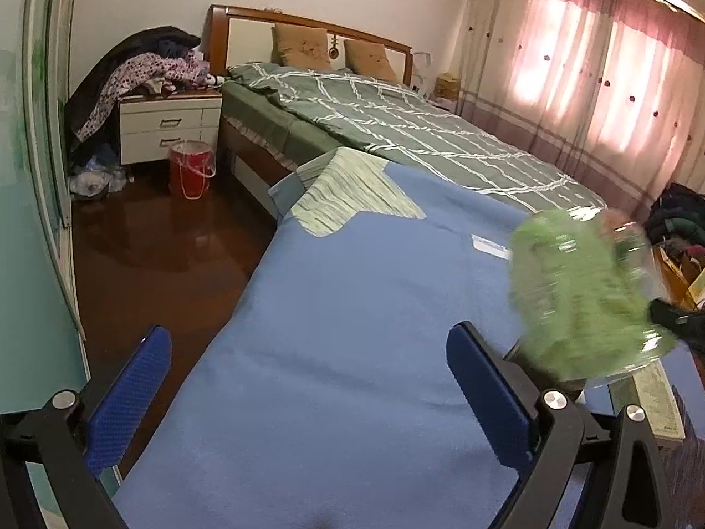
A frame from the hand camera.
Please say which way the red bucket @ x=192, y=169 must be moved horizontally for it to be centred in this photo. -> right
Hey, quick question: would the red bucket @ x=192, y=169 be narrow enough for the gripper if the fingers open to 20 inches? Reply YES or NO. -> YES
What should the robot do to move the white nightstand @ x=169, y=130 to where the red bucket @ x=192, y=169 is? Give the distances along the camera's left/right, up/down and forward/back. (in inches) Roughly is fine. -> right: 6 inches, down: 9 inches, back: 1 inch
